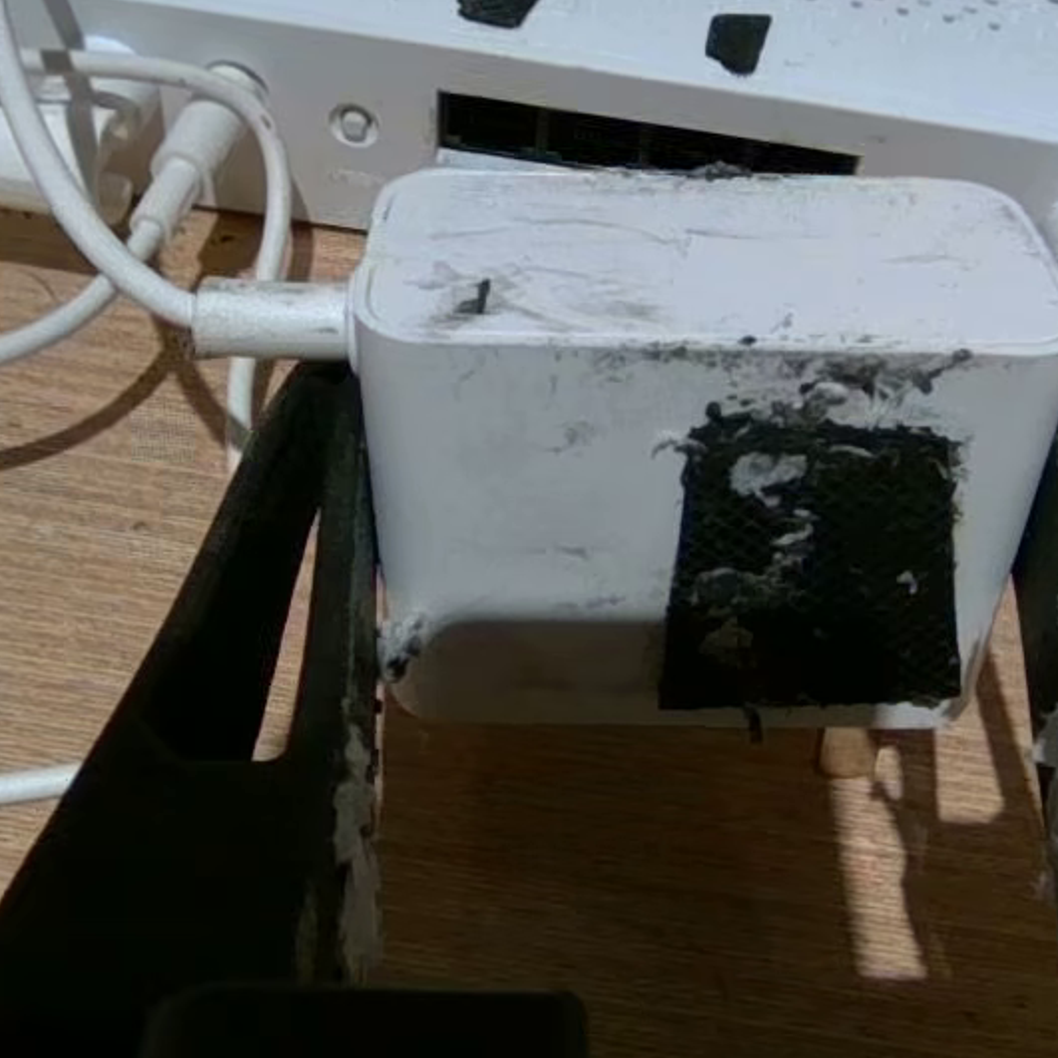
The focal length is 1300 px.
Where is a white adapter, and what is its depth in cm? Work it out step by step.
Pixel: (714, 377)
Endpoints: (370, 442), (1043, 455)
Size in the image = √((1043 − 370)² + (455 − 442)²) = 673 px
Physical size ≈ 5.5 cm
Depth = focal length × physical size ÷ size in the image = 1300 × 5.5 ÷ 673 = 10.6 cm
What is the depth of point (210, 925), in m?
0.07
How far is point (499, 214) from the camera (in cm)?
11.2
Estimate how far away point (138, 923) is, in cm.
7.1
